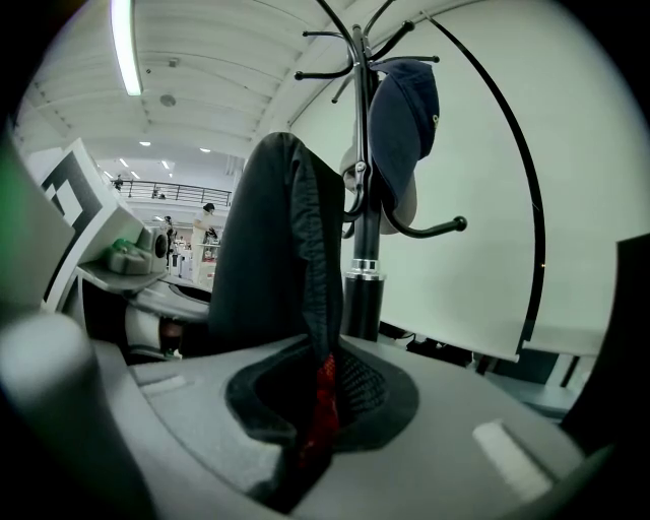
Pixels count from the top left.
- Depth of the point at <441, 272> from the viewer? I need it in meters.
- Its depth is about 0.40 meters.
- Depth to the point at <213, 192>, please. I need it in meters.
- About 5.26 meters from the camera.
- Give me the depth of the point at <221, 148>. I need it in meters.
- Approximately 1.98 meters.
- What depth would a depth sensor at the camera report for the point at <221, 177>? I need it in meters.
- Depth: 5.09 meters.
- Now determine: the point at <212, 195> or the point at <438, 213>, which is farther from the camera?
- the point at <212, 195>
